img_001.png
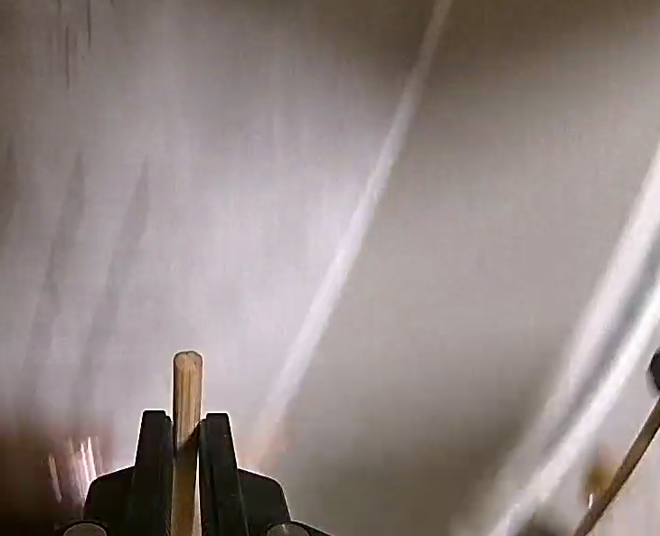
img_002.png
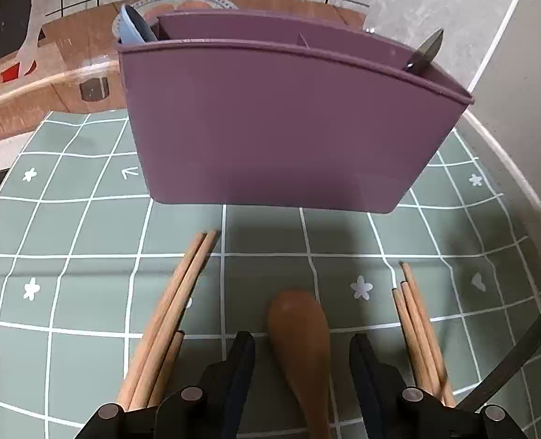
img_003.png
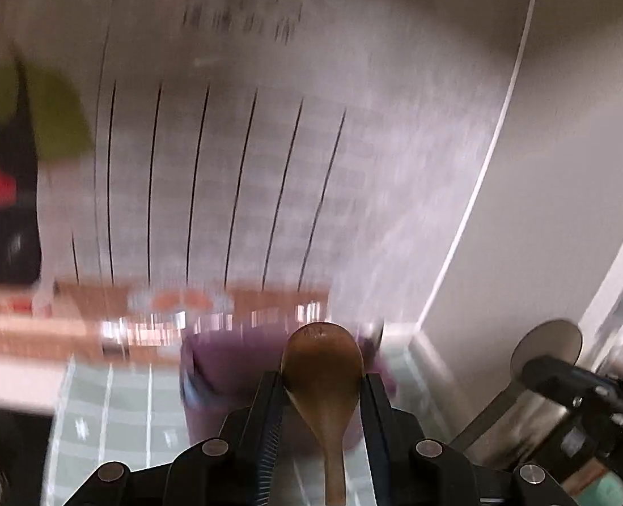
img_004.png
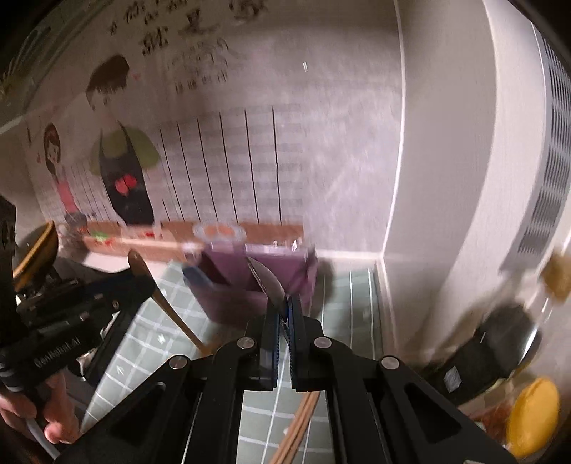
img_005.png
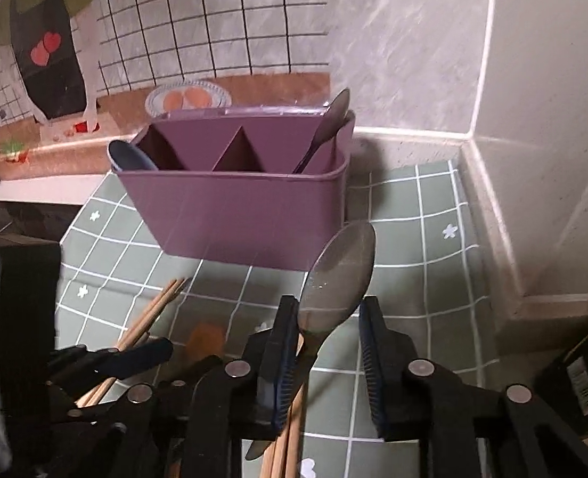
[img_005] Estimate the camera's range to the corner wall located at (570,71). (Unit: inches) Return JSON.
{"result_in": 4.2}

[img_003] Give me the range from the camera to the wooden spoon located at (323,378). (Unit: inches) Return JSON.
{"result_in": 4.8}

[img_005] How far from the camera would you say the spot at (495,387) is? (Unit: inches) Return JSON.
{"result_in": 6.4}

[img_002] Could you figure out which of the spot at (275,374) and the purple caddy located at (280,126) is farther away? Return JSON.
{"result": "purple caddy located at (280,126)"}

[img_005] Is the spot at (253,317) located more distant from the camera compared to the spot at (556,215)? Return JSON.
{"result": true}

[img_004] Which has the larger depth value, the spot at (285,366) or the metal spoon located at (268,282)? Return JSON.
{"result": "spot at (285,366)"}

